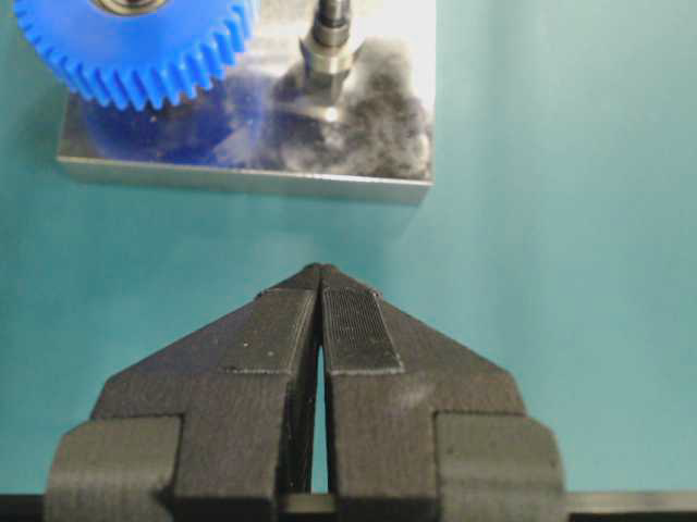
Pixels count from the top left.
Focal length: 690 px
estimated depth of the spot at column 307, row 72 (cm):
28.3
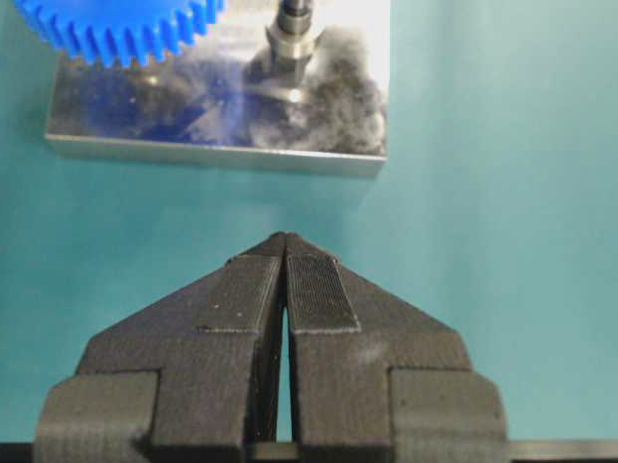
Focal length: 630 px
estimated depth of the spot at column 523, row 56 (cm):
31.9
